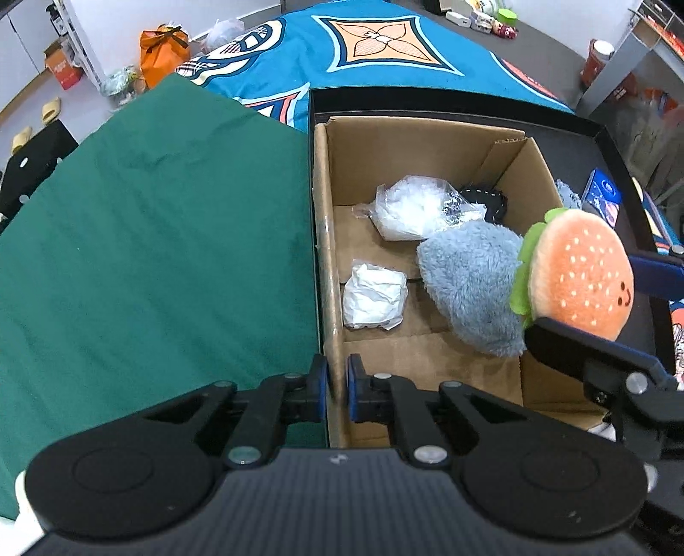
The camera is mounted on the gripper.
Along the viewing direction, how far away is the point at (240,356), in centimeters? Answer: 22.4
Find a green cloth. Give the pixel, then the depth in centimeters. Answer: (163,223), 25.9 cm
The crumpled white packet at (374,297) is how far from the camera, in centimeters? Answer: 20.0
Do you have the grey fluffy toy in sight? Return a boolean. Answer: True
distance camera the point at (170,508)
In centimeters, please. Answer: 3.9
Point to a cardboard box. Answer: (327,240)
